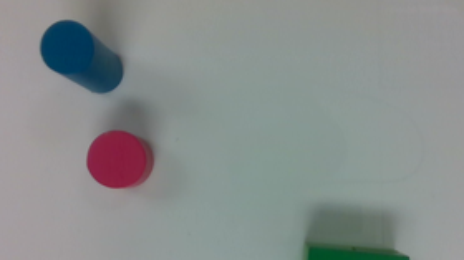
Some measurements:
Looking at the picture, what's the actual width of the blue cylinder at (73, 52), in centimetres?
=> 2.5 cm
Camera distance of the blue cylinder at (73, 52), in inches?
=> 10.7 in
